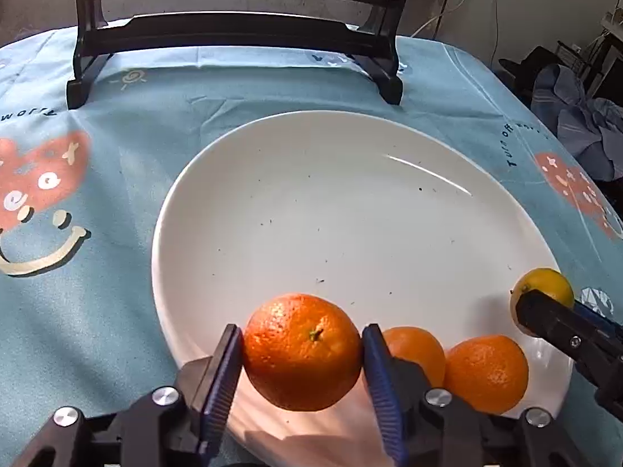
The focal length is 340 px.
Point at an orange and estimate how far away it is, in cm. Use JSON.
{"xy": [302, 351], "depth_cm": 10.5}
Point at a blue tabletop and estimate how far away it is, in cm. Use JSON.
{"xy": [22, 315], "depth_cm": 13.9}
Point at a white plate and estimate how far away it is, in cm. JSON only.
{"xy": [335, 203], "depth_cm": 22.9}
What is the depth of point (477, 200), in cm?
24.8
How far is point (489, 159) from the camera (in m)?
0.308
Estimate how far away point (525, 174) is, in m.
0.305
